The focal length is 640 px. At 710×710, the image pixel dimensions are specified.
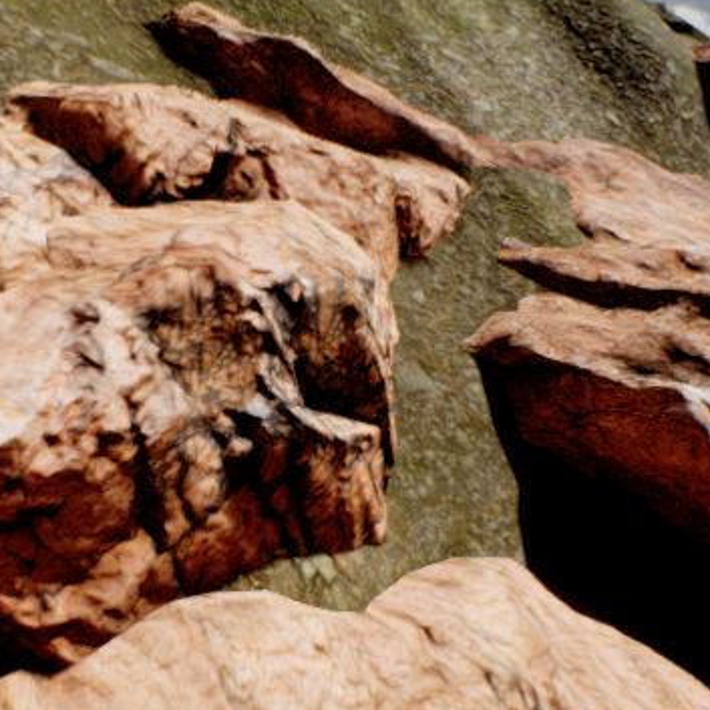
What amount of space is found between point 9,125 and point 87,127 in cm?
292

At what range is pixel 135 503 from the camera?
14.2 m

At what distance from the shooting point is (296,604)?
16683mm

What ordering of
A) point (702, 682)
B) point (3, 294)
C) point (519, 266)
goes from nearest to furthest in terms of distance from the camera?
1. point (3, 294)
2. point (702, 682)
3. point (519, 266)

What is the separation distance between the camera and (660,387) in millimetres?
24599

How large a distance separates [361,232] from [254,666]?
1832 centimetres

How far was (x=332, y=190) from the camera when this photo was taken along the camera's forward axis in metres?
27.5

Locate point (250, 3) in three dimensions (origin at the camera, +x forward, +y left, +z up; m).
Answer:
(36.31, 6.15, 19.92)

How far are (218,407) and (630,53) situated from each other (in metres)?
54.5

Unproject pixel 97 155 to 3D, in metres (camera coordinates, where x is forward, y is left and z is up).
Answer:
(21.64, 9.17, 7.05)

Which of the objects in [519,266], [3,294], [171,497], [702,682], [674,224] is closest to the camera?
[171,497]

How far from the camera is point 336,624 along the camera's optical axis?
54.8 ft

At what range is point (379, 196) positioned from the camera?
28797 millimetres

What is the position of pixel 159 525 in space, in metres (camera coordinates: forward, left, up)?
(14.39, 4.60, -4.00)

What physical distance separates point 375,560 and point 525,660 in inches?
191

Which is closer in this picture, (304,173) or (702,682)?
(702,682)

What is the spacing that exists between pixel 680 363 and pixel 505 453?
7.33 metres

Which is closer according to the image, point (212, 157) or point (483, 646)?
point (483, 646)

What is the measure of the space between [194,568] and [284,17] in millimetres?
33096

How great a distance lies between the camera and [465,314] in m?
30.6

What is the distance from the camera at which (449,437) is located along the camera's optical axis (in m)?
25.6

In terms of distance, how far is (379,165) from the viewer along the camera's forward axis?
2953 cm

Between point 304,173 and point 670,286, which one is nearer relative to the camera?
point 304,173
